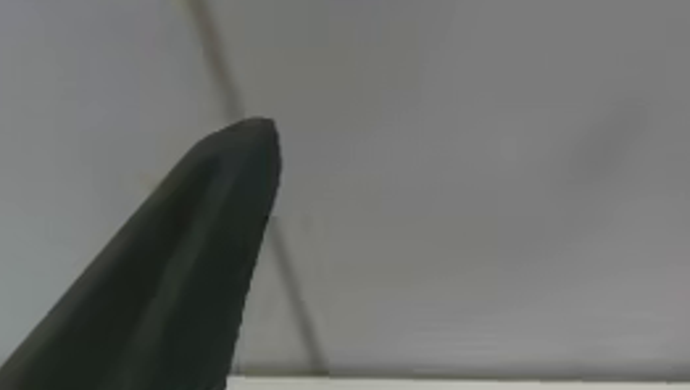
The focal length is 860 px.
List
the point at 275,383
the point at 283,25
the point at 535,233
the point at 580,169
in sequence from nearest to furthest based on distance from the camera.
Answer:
1. the point at 283,25
2. the point at 580,169
3. the point at 535,233
4. the point at 275,383

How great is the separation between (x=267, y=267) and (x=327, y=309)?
0.027 meters

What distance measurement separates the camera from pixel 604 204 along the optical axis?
232 mm

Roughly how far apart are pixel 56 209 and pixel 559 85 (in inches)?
6.00

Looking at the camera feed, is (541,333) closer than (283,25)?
No

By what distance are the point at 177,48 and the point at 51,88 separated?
0.125 ft

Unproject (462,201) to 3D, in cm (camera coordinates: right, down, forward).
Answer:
(3.4, 0.2, 24.0)

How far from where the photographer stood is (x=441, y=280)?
0.268 meters

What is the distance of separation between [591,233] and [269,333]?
11.9 centimetres

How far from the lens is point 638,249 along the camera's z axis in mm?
244

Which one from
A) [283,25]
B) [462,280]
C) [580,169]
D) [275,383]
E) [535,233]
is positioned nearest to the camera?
[283,25]

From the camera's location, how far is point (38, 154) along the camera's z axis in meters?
0.250

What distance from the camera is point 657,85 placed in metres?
0.199

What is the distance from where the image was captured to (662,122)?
0.207 m

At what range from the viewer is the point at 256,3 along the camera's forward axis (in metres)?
0.200

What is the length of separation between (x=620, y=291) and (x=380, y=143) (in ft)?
0.307

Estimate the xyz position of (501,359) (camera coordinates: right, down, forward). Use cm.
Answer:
(5.6, 5.8, 29.7)

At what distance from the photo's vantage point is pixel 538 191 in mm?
233

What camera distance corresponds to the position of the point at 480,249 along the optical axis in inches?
9.98

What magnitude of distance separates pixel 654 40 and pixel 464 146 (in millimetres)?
57

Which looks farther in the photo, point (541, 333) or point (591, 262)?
point (541, 333)

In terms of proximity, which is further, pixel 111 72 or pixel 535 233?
pixel 535 233

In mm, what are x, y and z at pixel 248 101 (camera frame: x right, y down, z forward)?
(-23, -24, 224)
